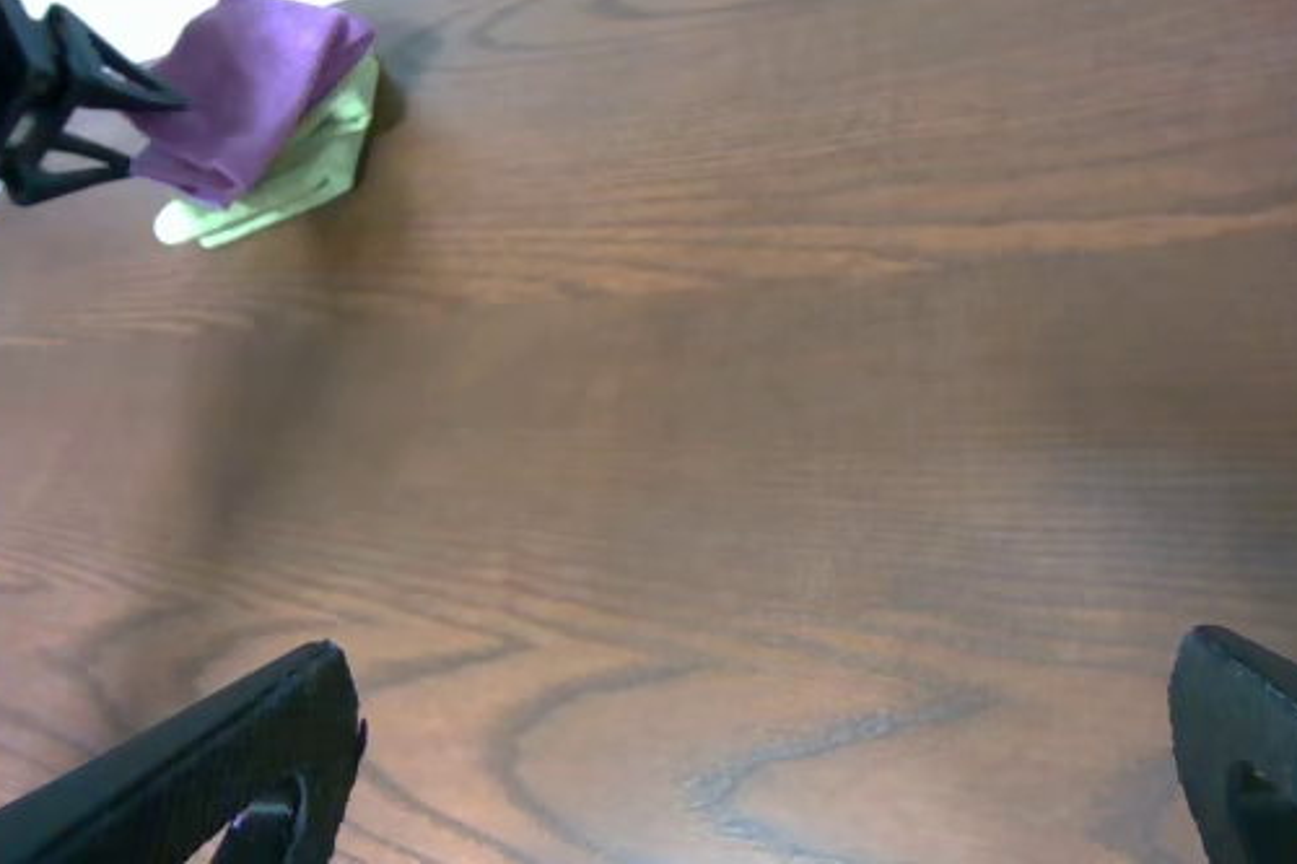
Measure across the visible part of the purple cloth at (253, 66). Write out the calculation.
Real span ≈ 15.4 cm
Opposite edges: (158, 180), (305, 5)
Apparent span = √((305 − 158)² + (180 − 5)²) = 229 px
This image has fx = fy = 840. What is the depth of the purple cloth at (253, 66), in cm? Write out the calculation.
Depth = focal length × real span / apparent span = 840 × 15.4 / 229 = 56.5 cm
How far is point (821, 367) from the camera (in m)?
0.372
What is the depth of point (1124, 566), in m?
0.288
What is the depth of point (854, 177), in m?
0.415
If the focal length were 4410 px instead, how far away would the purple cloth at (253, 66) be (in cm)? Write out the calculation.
Depth = focal length × real span / apparent span = 4410 × 15.4 / 229 = 296.6 cm
